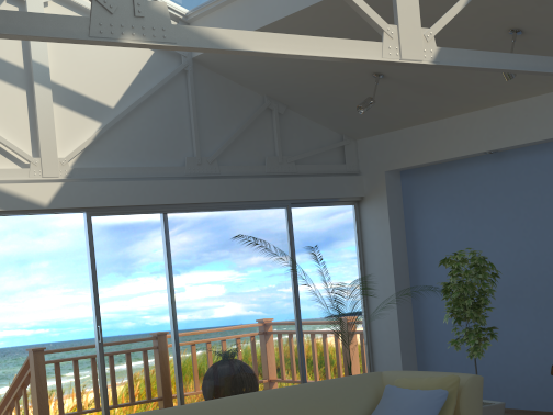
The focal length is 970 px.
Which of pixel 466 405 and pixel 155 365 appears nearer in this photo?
pixel 466 405

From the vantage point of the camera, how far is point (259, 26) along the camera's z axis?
7675mm

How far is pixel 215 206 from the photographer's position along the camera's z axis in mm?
8452

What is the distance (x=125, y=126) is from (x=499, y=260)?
3.37 m

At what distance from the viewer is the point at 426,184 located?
357 inches

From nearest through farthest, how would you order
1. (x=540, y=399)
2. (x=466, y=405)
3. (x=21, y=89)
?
1. (x=466, y=405)
2. (x=21, y=89)
3. (x=540, y=399)

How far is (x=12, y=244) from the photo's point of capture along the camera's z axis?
45.6ft

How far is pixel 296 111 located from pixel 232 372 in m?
2.50

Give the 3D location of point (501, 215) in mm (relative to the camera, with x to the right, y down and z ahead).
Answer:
(1922, 75, 8360)

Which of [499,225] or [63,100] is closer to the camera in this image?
[63,100]

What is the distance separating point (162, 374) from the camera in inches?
314

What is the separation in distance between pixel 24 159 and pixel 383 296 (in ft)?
12.0

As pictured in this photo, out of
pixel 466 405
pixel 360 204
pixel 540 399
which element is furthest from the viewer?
pixel 360 204

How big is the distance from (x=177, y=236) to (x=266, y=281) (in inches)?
39.1

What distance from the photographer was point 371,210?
9.37 m

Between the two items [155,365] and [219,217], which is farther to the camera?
[219,217]

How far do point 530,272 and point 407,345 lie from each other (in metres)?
1.55

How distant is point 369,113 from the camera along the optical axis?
882 centimetres

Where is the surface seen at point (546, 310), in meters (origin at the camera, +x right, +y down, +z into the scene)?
(2.22, 0.85, 8.01)

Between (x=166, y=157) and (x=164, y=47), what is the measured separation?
4.65 meters

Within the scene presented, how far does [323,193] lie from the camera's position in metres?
9.12

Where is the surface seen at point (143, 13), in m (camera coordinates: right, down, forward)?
(-0.49, -0.70, 3.60)

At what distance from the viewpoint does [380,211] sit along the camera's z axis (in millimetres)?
9268
